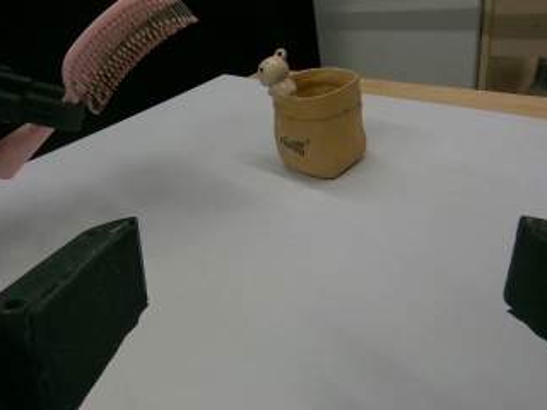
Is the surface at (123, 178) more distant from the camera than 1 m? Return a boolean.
False

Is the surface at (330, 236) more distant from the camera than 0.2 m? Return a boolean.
True

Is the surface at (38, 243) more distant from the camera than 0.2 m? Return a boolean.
True

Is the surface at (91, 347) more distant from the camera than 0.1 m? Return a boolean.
False

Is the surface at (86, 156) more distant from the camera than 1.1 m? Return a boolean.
False

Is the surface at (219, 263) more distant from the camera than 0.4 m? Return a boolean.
False

